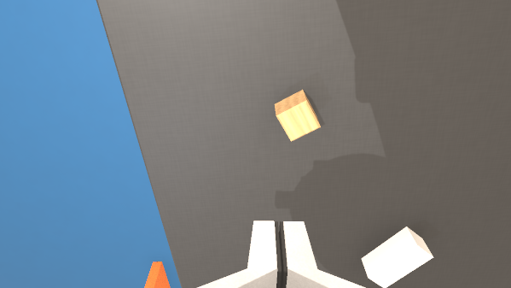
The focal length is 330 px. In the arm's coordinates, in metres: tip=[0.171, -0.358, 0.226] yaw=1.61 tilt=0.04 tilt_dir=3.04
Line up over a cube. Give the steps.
Cube: at (296, 115)
Going straight down, the gripper lands at: (266, 102)
Gap right in the picture ≈ 0.021 m
Gap up in the picture ≈ 0.000 m
Picture right, in the arm's axes = (cos(yaw), sin(yaw)) = (cos(1.61), sin(1.61)) = (-0.039, 0.999)
Picture up, in the arm's axes = (-sin(yaw), cos(yaw)) = (-0.999, -0.039)
Move = gap right · picture right + gap up · picture up = 0.021 · (-0.039, 0.999) + 0.000 · (-0.999, -0.039) = (-0.001, 0.021) m
Target = tip + move = (0.171, -0.358) + (-0.001, 0.021) = (0.170, -0.337) m
Distance to move = √((-0.001)² + 0.021²) = 0.021 m
Already lined up (within 0.02 m)? 0.021 ≥ 0.02, so no
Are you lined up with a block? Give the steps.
Block: at (396, 257)
Going straight down, the gripper lands at: (266, 102)
Gap right in the picture ≈ 0.127 m
Gap up in the picture ≈ -0.148 m
Picture right, in the arm's axes = (cos(yaw), sin(yaw)) = (cos(1.61), sin(1.61)) = (-0.039, 0.999)
Picture up, in the arm's axes = (-sin(yaw), cos(yaw)) = (-0.999, -0.039)
Move = gap right · picture right + gap up · picture up = 0.127 · (-0.039, 0.999) + (-0.148) · (-0.999, -0.039) = (0.143, 0.133) m
Target = tip + move = (0.171, -0.358) + (0.143, 0.133) = (0.314, -0.225) m
Distance to move = √(0.143² + 0.133²) = 0.195 m
Lined up (within 0.02 m)? 0.195 ≥ 0.02, so no
